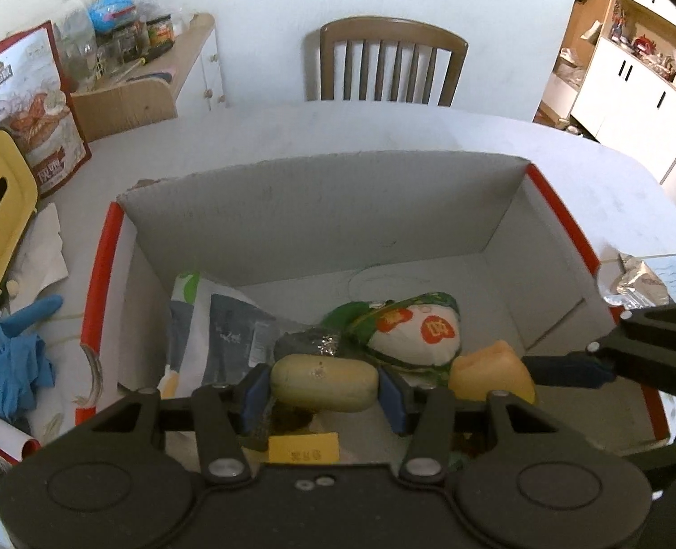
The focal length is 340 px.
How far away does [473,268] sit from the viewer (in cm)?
26.2

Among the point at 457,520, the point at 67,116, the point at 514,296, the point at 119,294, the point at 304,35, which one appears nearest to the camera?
the point at 457,520

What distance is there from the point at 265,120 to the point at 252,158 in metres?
0.08

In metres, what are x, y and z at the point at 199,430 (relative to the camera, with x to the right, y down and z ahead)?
(-0.033, 0.038, 0.070)

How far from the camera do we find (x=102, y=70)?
45.6 centimetres

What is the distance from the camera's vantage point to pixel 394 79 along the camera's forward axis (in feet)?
2.92

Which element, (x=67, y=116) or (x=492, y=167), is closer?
(x=492, y=167)

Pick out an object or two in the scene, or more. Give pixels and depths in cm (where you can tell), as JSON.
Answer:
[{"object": "wooden chair", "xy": [390, 32], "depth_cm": 72.7}, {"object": "toy", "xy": [490, 373]}, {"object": "red snack bag", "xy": [33, 113]}, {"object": "grey-white pouch", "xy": [226, 333], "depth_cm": 17.9}, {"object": "green-and-white snack bag", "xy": [414, 337], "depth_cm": 18.0}, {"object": "grey cardboard box", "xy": [316, 221], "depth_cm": 20.8}]

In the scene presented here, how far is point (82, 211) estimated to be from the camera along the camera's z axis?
283mm

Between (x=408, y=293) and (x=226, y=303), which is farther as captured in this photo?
(x=408, y=293)

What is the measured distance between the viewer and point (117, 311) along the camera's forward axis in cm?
13.3

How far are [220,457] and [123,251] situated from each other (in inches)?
5.30

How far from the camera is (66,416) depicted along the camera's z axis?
6.63 inches

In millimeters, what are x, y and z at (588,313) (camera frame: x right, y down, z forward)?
(148, 20, 156)

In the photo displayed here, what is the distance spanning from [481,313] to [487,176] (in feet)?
0.34

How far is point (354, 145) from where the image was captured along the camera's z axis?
35.3cm

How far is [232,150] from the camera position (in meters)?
0.34

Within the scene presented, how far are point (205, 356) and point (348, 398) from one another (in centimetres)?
7.9
